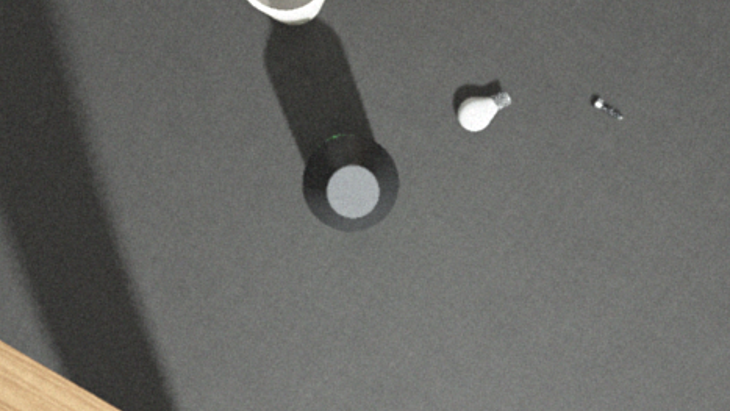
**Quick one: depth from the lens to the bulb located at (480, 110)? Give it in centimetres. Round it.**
55

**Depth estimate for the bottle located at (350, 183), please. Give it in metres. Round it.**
0.37

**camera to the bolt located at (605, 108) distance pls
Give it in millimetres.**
573

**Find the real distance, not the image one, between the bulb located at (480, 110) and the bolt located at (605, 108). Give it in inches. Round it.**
5

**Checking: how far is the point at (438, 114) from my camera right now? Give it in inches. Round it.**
23

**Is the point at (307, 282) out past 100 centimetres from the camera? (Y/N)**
N

